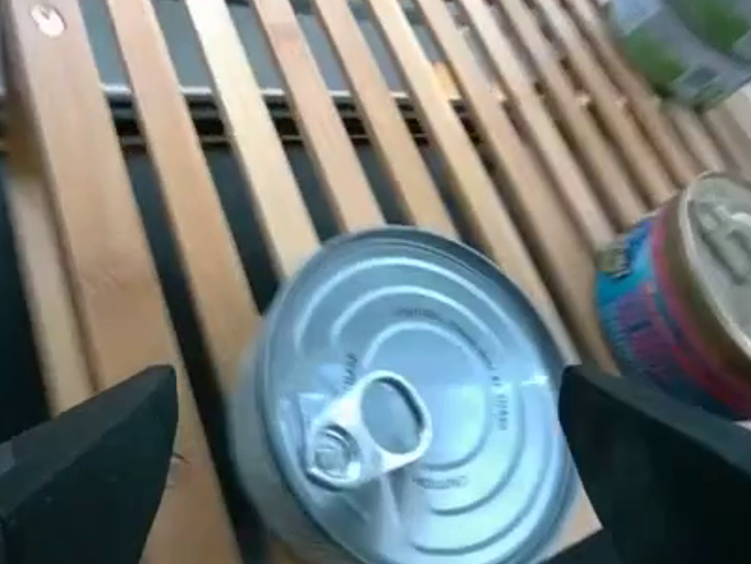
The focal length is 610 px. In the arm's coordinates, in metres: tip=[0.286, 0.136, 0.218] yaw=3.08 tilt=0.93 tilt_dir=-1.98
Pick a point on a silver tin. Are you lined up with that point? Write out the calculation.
Silver tin: at (410, 416)
Going straight down, the gripper lands at: (318, 424)
Gap right in the image ~ 0.022 m
Gap up in the image ~ 0.004 m
Image right, in the arm's axes = (cos(yaw), sin(yaw)) = (cos(3.08), sin(3.08)) = (-0.998, 0.062)
Image up, in the arm's axes = (-sin(yaw), cos(yaw)) = (-0.062, -0.998)
Move = gap right * image right + gap up * image up = 0.022 * (-0.998, 0.062) + 0.004 * (-0.062, -0.998) = (-0.022, -0.003) m
Target = tip + move = (0.286, 0.136) + (-0.022, -0.003) = (0.264, 0.133) m
Length of the move = sqrt((-0.022)**2 + (-0.003)**2) = 0.022 m
Lined up (within 0.02 m)? 0.022 >= 0.02, so no
